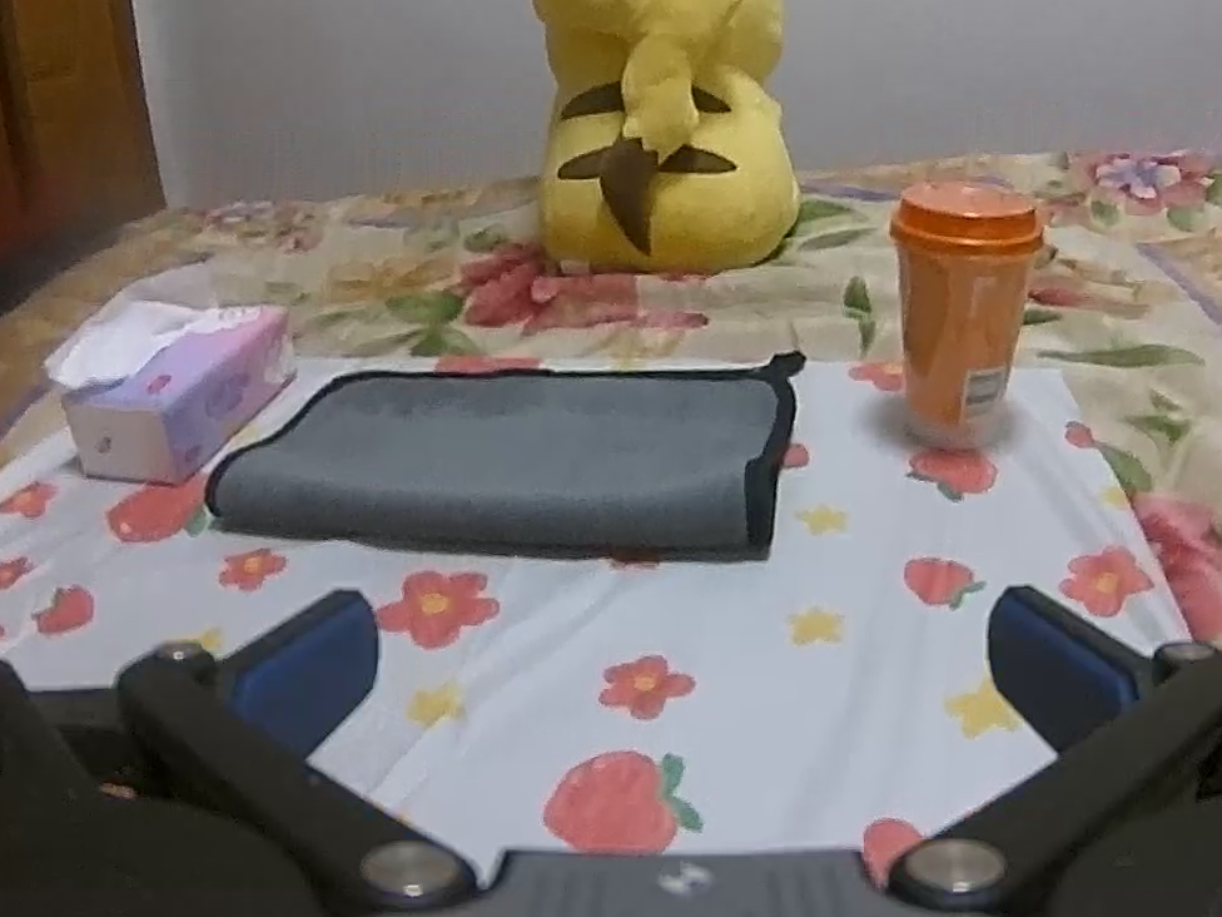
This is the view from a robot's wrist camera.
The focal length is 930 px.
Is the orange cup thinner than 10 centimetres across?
yes

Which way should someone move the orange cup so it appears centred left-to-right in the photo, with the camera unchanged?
left

